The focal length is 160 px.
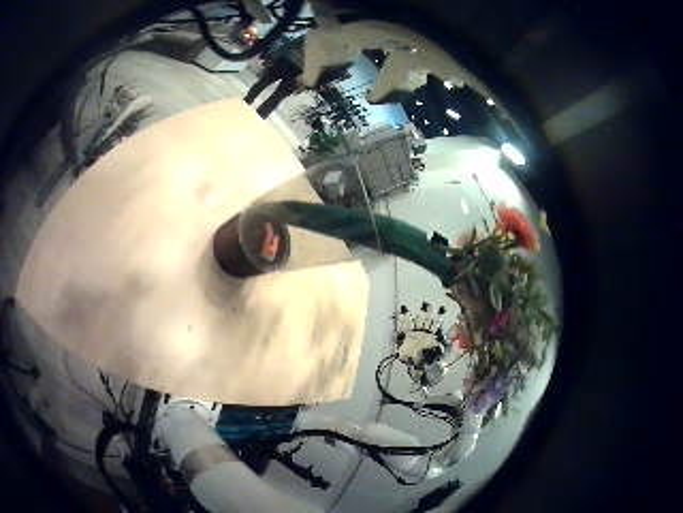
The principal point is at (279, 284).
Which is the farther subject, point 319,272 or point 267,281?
point 319,272

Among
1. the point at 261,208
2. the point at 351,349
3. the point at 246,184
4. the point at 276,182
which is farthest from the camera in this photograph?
the point at 351,349

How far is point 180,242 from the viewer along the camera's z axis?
0.23 meters

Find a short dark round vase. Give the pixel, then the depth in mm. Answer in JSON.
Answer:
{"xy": [252, 240], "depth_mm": 205}

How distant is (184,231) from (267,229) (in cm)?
15.6

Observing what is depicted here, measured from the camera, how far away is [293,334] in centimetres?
41.6

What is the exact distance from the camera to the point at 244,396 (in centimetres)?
29.3

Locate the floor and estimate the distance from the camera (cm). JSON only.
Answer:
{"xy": [417, 287], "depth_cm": 114.1}

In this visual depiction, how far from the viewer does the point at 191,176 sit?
24.0cm

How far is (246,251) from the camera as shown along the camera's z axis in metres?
0.22

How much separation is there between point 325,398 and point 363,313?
1.907 feet

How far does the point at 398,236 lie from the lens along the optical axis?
123mm

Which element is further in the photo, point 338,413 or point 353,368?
point 338,413

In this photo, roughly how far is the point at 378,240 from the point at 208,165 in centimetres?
34.0

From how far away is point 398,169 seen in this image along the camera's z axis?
55.57 inches

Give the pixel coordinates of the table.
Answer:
[129, 278]

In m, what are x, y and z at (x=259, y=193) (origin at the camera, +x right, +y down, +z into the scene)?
(-0.047, -0.224, 0.361)

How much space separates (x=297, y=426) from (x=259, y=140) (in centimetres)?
95.5

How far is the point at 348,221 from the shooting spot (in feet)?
0.41

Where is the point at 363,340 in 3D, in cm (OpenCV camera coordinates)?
(74.4, 49.5, 124.6)
